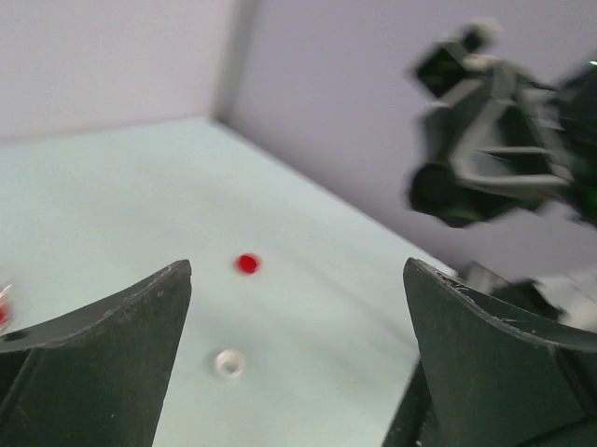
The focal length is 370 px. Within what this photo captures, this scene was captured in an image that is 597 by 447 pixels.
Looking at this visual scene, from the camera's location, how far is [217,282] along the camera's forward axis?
486 mm

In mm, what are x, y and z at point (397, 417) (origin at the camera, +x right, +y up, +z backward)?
(111, -221, -417)

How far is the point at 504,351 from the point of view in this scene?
0.077m

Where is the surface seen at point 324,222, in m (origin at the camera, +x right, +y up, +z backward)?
(0.043, 0.008, -0.696)

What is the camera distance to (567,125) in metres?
0.264

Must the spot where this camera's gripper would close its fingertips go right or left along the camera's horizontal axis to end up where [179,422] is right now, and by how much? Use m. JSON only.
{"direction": "left", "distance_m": 0.111}

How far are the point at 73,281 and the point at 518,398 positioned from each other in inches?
17.97

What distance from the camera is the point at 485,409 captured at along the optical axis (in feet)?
0.277

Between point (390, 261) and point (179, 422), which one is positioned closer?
point (179, 422)

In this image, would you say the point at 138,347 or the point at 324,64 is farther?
the point at 324,64

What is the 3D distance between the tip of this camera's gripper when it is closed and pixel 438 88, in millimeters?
241

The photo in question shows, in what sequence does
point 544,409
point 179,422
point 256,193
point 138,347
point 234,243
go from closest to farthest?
1. point 544,409
2. point 138,347
3. point 179,422
4. point 234,243
5. point 256,193

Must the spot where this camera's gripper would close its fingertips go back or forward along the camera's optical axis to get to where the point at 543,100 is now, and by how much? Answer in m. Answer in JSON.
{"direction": "forward", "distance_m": 0.102}

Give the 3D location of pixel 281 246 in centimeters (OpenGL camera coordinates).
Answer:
(-3.3, -3.3, -59.3)

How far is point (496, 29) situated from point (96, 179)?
0.715 meters

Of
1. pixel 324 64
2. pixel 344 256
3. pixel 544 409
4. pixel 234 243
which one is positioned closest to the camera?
pixel 544 409

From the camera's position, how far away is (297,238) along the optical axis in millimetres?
624

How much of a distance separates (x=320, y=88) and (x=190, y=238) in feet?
1.602

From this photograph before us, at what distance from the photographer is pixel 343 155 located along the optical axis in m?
0.853

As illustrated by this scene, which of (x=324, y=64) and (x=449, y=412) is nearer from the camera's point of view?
(x=449, y=412)

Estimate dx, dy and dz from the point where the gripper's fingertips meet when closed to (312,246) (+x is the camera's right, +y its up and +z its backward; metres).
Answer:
(0.019, -0.017, -0.472)

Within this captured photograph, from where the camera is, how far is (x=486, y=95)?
24.7 centimetres

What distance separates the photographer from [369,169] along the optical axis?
2.726 ft

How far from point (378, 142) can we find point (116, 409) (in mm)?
777

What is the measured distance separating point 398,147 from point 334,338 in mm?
468

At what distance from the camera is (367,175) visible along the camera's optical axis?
0.839 m

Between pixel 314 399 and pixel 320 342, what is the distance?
0.080 m
